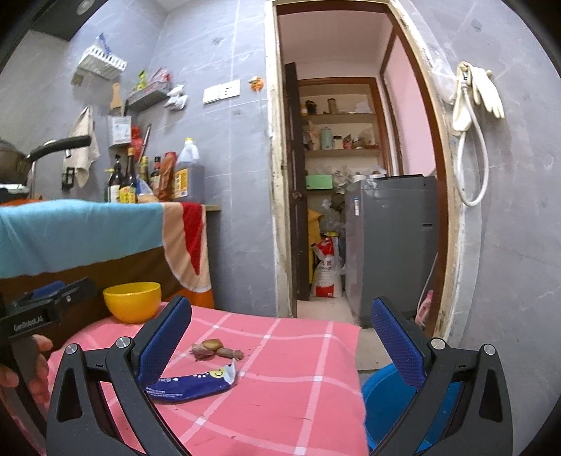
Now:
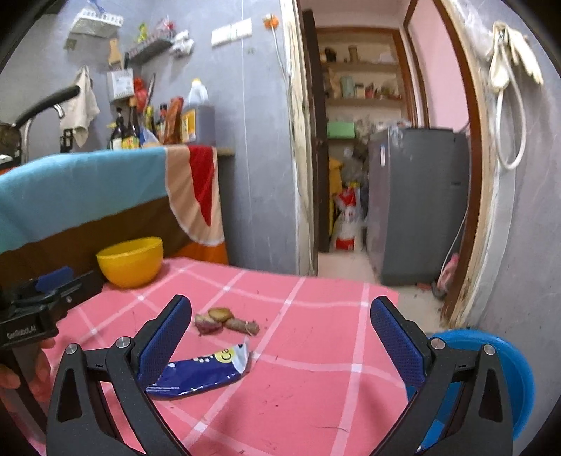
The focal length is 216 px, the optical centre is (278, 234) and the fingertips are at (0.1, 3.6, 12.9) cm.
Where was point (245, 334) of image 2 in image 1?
[233, 358]
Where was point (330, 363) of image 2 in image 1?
[298, 376]
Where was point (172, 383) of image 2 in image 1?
[176, 391]
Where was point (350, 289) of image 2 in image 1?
[317, 325]
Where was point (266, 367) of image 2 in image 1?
[249, 381]
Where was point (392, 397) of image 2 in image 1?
[347, 399]
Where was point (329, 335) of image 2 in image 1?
[298, 358]
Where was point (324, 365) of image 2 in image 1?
[294, 378]
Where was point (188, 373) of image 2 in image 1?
[189, 385]
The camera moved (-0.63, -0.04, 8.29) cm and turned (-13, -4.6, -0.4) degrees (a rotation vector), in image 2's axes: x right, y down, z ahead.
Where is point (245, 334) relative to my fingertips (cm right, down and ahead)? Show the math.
Match in image 1: (233, 358)
Lens distortion: too large to triangulate
Estimated depth: about 23.7 cm
Right of the camera: about -3.9 cm
Down from the camera: about 12.1 cm
Offset = (right, down, depth) - fingertips = (-3.9, 12.1, 23.7) - (0.1, 3.6, 12.9) = (-4.0, 8.5, 10.8) cm
Between the fingers? no
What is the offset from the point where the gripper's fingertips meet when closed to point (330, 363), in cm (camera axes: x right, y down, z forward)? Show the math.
Match in image 1: (298, 376)
Lens distortion: too large to triangulate
Estimated depth: about 17.5 cm
Right of the camera: about 5.0 cm
Down from the camera: about 12.4 cm
Offset = (right, down, depth) - fingertips = (5.0, 12.4, 17.5) - (0.1, 3.6, 12.9) = (4.9, 8.8, 4.6) cm
Between the fingers? no
